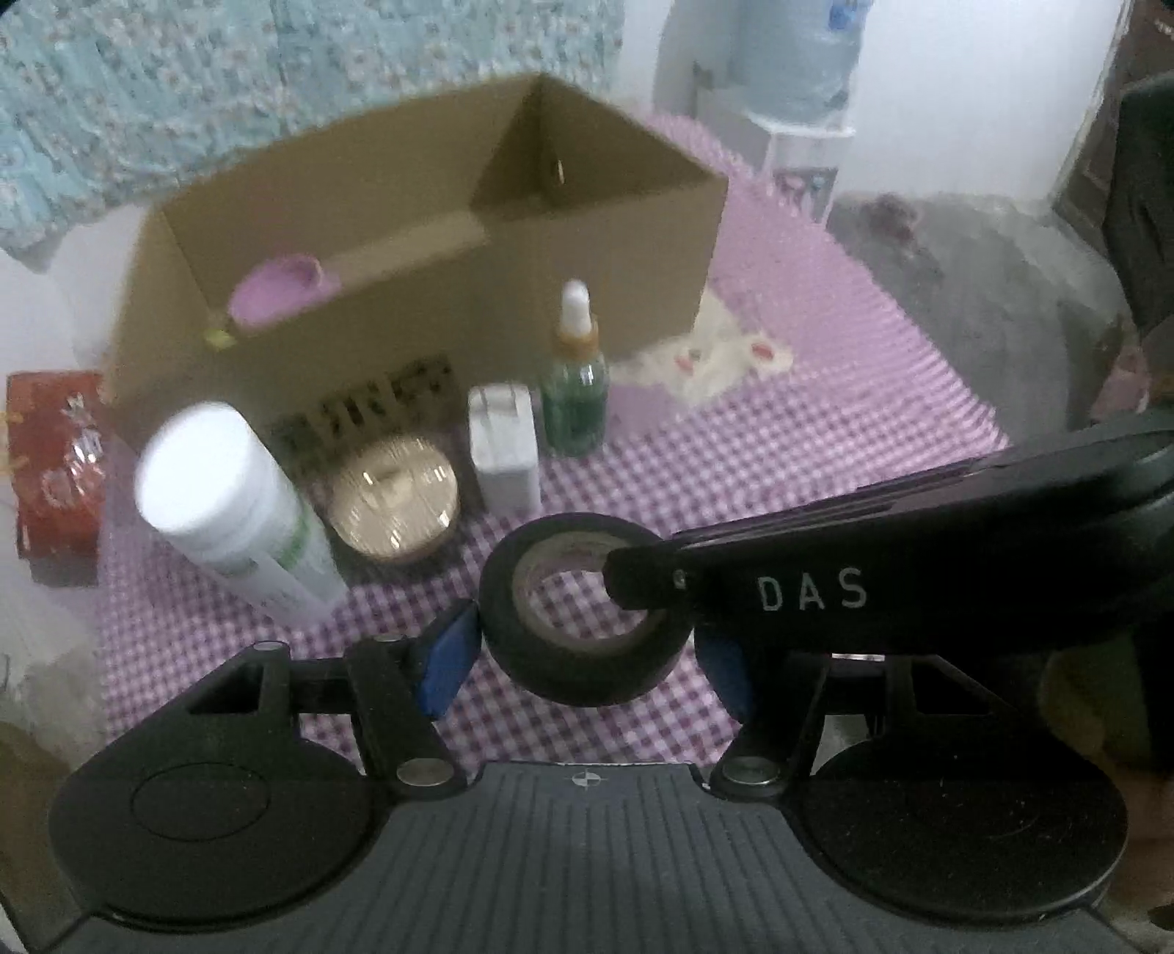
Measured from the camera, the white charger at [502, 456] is 23cm away.
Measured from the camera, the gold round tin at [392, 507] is 22cm away.
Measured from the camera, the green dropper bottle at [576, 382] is 24cm away.
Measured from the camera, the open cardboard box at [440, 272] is 21cm away.
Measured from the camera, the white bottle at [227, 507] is 15cm away.
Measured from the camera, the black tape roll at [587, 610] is 25cm away.
